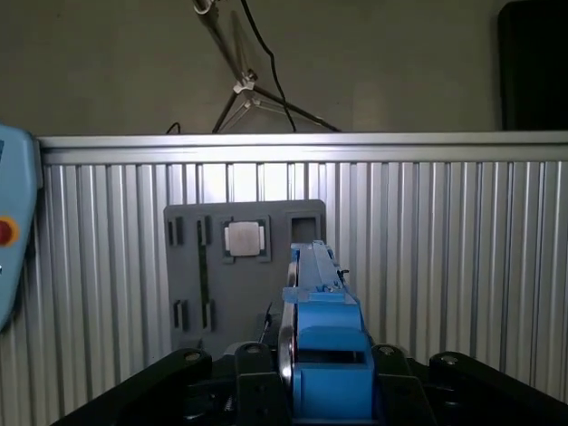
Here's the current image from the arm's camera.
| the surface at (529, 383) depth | 465 millimeters |
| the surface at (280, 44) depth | 1230 millimeters |
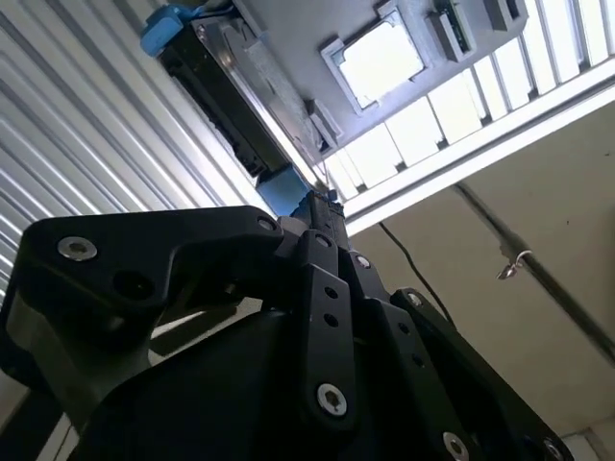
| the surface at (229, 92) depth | 153 millimeters |
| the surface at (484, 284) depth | 1271 millimeters |
